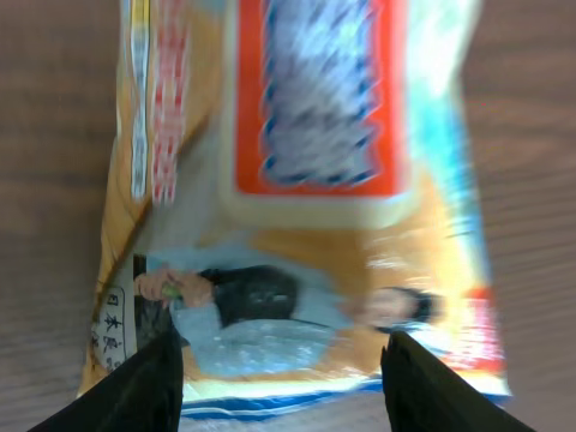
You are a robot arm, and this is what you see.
The snack packet lies roughly 1.5 in from the fingertips.
